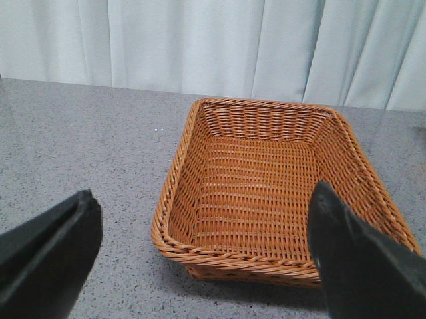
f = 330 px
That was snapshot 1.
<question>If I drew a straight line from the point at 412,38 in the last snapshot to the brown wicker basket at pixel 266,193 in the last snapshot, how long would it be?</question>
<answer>roughly 48.6 centimeters</answer>
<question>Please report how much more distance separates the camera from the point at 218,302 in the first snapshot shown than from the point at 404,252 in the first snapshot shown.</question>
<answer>roughly 23.6 centimeters</answer>
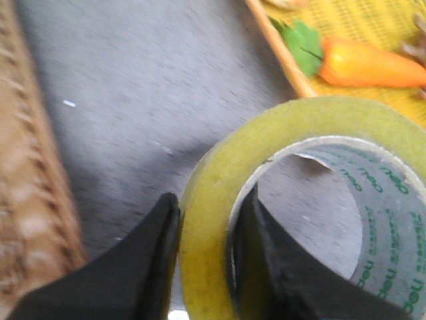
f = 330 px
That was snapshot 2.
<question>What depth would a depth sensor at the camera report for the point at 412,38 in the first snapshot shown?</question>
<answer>roughly 66.0 centimeters</answer>
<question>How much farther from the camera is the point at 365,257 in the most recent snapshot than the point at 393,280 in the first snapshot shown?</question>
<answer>8.8 centimeters</answer>
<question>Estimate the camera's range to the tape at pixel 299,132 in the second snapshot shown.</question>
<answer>roughly 11.1 centimeters</answer>
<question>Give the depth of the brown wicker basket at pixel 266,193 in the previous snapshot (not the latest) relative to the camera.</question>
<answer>roughly 43.4 centimeters</answer>
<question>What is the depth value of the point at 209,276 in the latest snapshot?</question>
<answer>roughly 10.5 centimeters</answer>
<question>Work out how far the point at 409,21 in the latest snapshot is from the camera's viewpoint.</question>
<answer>roughly 38.9 centimeters</answer>
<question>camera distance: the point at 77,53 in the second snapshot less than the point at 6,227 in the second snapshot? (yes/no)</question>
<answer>no</answer>
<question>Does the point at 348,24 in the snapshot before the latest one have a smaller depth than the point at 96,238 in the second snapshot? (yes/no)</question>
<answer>no</answer>
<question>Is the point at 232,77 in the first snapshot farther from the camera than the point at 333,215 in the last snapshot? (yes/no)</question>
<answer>yes</answer>
